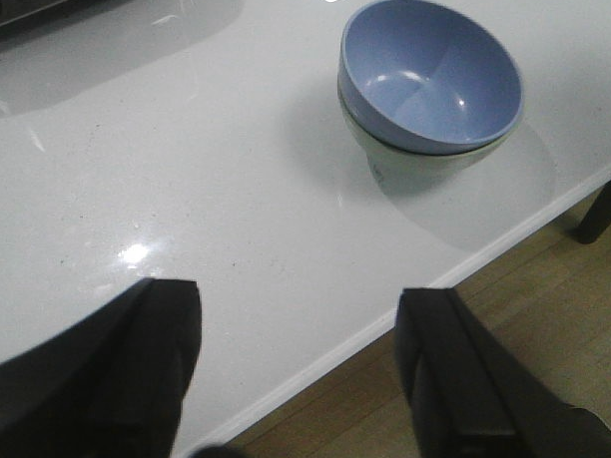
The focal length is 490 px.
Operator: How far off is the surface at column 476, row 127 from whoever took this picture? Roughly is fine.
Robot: approximately 37 cm
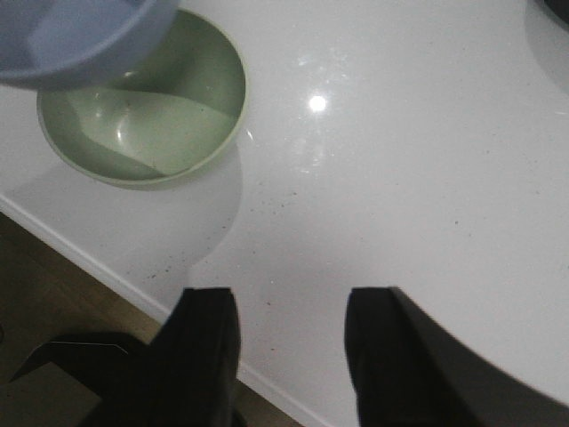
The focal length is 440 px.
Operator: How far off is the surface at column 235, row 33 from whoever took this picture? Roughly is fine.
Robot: approximately 37 cm
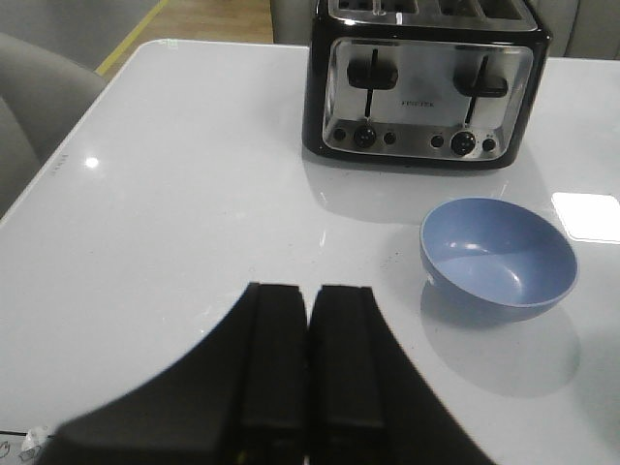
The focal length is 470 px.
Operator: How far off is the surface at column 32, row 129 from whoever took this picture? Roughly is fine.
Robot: approximately 71 cm
